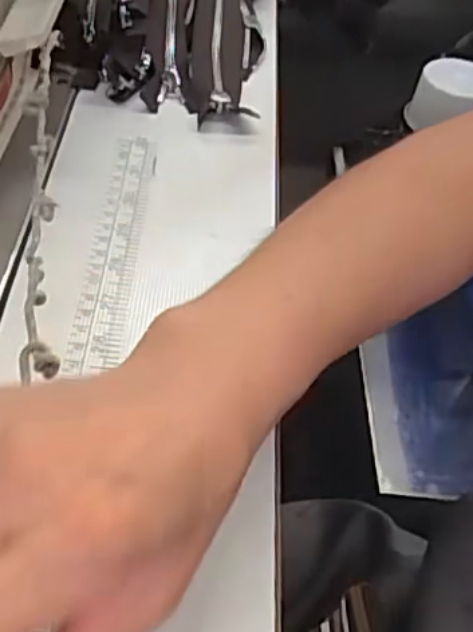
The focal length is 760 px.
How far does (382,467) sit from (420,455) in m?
0.03

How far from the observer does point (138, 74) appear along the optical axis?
0.45 meters

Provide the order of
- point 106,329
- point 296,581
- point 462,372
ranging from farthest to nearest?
point 462,372, point 296,581, point 106,329

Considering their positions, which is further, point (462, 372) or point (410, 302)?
point (462, 372)

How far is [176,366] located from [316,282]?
2.81 inches

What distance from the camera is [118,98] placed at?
1.472 feet

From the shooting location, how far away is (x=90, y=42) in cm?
46.6

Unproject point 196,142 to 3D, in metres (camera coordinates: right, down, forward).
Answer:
(-0.024, -0.096, 0.432)

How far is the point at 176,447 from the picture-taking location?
197 mm

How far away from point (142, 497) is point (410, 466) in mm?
465

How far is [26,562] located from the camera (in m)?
0.16

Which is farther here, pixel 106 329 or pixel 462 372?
pixel 462 372

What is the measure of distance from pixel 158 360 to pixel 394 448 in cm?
43.1

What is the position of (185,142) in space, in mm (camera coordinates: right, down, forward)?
(-30, -96, 431)

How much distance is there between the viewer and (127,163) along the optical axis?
41.1 cm

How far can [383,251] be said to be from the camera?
29.8 centimetres

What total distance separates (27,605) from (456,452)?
51.8 cm

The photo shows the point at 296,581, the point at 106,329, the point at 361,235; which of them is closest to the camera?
the point at 361,235

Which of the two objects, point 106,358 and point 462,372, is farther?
point 462,372

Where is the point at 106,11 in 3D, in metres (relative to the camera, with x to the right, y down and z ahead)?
(-0.079, -0.182, 0.461)

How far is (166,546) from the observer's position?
18.8 cm

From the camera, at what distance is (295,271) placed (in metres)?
0.27

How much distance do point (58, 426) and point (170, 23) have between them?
0.36 m
